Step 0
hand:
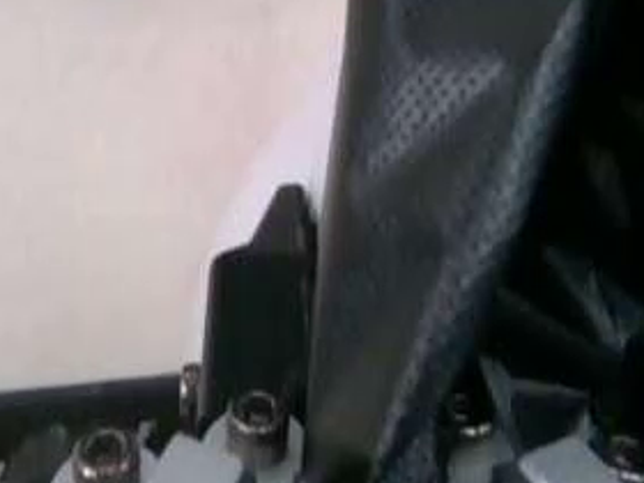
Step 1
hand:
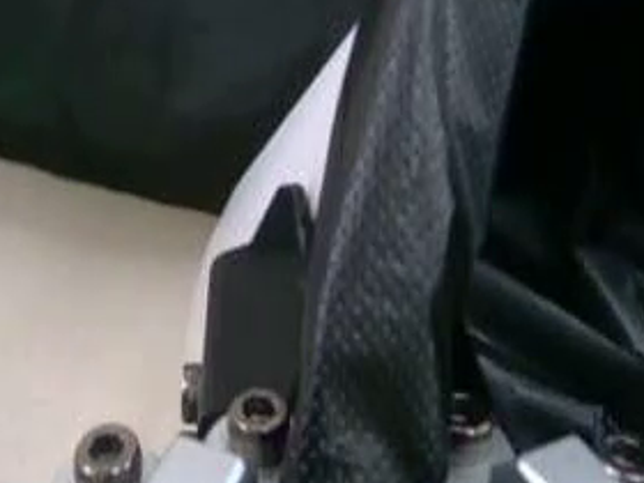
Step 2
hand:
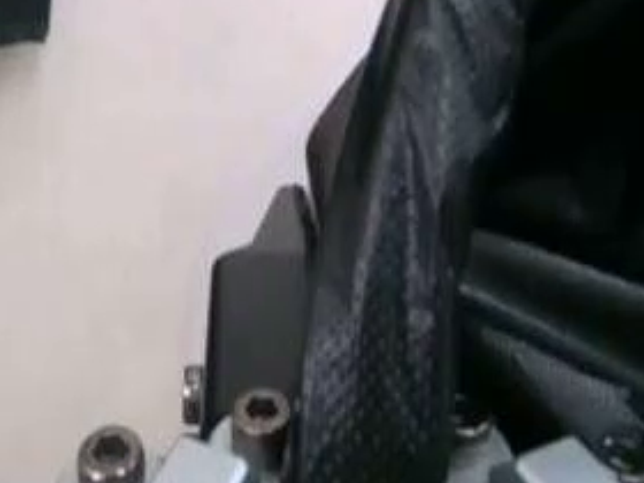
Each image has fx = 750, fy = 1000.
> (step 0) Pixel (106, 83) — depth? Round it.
19 inches
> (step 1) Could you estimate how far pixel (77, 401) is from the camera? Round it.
18 inches
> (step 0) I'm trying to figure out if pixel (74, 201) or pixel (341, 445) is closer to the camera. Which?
Pixel (341, 445)
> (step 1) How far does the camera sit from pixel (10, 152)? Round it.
15 inches
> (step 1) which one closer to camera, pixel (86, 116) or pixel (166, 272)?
Pixel (86, 116)
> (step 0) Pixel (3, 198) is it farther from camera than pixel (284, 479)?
Yes
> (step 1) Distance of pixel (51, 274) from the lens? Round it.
17 inches
